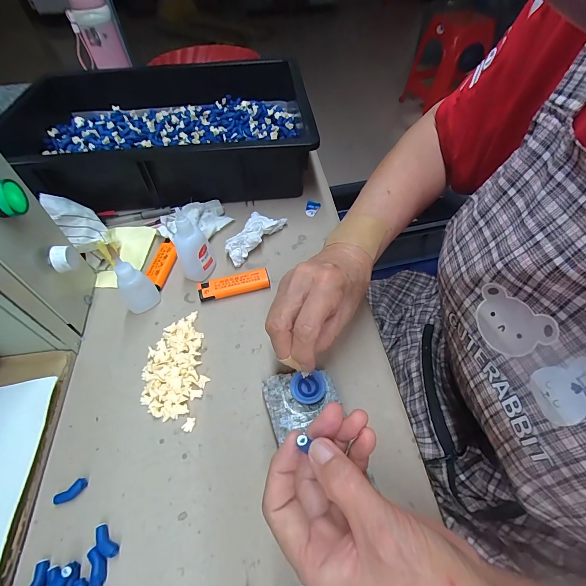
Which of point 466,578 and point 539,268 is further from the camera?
point 539,268

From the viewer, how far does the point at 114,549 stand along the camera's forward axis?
22.7 cm

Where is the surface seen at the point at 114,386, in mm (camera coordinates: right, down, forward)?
(-171, 90, 306)

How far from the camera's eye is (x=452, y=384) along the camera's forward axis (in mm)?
331

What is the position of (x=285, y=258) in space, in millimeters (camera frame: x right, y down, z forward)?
(-10, -43, 401)

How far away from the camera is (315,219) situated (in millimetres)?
446

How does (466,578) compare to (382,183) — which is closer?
(466,578)

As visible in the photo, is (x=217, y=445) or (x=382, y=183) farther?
(x=382, y=183)

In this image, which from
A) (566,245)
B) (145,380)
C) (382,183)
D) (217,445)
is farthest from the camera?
(382,183)

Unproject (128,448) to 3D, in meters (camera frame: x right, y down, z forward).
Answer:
(-0.141, 0.133, 0.272)

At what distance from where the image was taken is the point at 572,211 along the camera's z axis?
18.0cm

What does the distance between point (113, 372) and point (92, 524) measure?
0.409 ft

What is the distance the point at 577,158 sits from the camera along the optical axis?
0.181 m

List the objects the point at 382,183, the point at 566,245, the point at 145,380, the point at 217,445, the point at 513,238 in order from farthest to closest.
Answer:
the point at 382,183 → the point at 145,380 → the point at 217,445 → the point at 513,238 → the point at 566,245

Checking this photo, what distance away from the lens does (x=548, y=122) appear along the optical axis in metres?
0.201

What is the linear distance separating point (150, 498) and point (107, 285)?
240mm

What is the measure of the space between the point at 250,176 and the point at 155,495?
36.7 cm

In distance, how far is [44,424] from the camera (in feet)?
0.884

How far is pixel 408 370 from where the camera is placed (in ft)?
1.226

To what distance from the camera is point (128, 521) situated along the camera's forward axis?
0.788 ft

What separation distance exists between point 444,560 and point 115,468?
0.247 meters

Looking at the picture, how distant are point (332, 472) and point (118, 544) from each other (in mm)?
182

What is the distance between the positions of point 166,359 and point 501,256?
299mm
